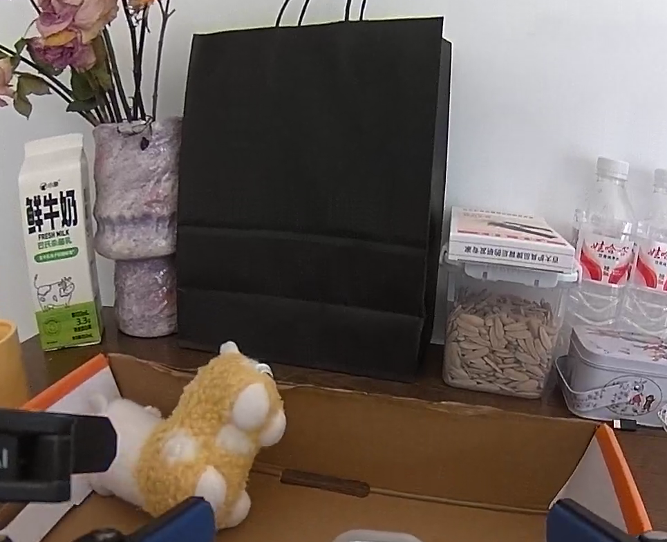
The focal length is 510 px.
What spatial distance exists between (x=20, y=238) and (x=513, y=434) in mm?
793

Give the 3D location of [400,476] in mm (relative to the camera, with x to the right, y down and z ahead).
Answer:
(40, 124, 293)

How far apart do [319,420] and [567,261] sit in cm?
21.9

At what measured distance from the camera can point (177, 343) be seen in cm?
53.0

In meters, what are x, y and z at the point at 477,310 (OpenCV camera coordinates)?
(0.123, 0.032, 0.429)

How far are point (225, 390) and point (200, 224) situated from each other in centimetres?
27.9

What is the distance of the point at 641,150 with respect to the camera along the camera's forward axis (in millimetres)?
457

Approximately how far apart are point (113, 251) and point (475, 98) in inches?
16.10

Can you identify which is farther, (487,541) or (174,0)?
(174,0)

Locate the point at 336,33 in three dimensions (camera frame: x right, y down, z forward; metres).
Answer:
(-0.002, -0.217, 0.431)

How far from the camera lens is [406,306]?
0.45 m

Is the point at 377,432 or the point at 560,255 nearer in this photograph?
the point at 377,432

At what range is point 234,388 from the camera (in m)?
0.26

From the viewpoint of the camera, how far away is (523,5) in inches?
18.33

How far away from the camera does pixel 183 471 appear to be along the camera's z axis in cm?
23.8

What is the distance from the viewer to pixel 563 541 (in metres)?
0.10

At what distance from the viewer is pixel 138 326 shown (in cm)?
55.3

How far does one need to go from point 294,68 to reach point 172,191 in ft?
0.59

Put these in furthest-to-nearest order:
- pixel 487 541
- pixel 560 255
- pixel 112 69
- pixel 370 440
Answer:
pixel 112 69 > pixel 560 255 > pixel 370 440 > pixel 487 541

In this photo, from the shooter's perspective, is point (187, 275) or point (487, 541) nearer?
point (487, 541)

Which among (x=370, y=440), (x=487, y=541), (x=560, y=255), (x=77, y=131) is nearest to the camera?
(x=487, y=541)

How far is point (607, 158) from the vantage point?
447 mm

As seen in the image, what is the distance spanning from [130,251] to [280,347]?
193 mm
